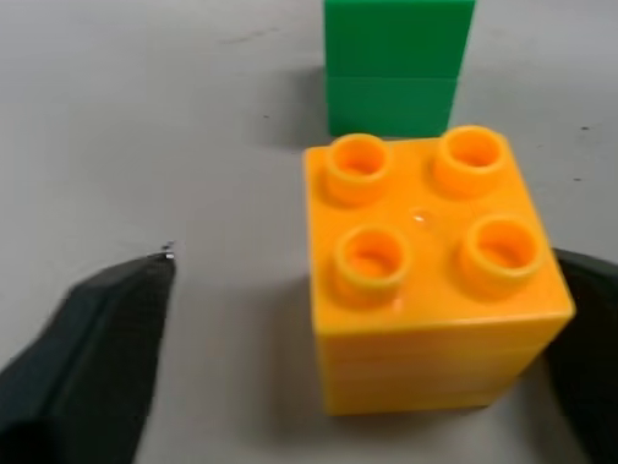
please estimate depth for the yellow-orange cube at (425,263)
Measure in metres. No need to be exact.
0.07 m

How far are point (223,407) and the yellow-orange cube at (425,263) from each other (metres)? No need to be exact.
0.04 m

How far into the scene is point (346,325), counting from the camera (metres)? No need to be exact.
0.06 m

